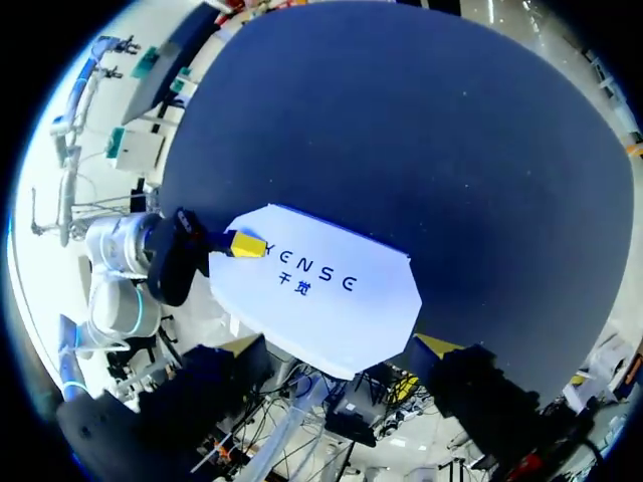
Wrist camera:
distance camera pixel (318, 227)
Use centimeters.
The depth is 26.7 centimeters.
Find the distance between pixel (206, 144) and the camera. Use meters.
It's about 0.361 meters away.
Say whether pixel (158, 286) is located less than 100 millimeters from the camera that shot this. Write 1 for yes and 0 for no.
0
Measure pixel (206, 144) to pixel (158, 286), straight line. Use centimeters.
It comes to 35.2 centimeters.
